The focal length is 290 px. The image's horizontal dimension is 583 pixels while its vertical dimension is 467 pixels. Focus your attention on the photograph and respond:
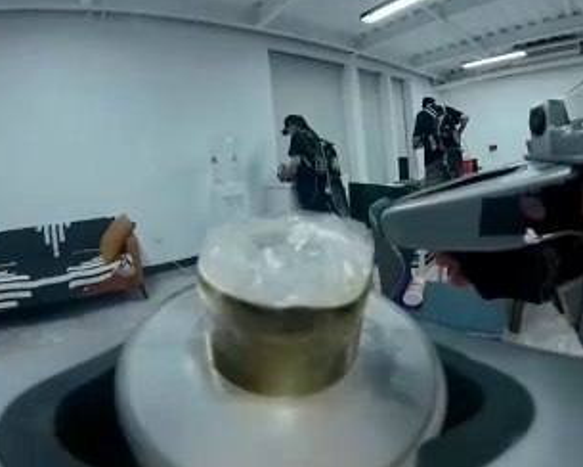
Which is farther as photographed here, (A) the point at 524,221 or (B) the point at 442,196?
(B) the point at 442,196

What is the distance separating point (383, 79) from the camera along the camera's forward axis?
4.869 metres

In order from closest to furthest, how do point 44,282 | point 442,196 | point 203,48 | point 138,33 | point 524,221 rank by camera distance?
point 524,221, point 442,196, point 44,282, point 138,33, point 203,48

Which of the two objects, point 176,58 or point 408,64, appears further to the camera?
point 408,64

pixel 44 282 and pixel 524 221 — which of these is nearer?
pixel 524 221

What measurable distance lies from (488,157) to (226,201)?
5723 mm

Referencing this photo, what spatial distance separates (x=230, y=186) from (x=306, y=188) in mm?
851

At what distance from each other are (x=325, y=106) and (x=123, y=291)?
3.710m

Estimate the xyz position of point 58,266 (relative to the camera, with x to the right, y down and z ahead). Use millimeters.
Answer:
(-1801, 321, 1881)

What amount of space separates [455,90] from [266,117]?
186.71 inches

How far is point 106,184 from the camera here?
2.410 m

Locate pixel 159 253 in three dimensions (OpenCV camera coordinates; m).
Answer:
(-1.358, 0.234, 2.832)

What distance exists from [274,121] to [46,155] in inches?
101.81

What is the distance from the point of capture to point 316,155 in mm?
2952

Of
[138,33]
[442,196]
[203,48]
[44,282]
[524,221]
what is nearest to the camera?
[524,221]

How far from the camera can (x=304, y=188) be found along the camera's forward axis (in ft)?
10.143

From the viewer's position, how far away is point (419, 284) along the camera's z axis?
1155 mm

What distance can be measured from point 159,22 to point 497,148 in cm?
649.2

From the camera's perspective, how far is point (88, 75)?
6.910 feet

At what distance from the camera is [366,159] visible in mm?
4696

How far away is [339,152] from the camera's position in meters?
4.459

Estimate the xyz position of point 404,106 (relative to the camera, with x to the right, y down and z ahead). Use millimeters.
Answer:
(2340, -2537, 5300)

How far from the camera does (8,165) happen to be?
1.832m
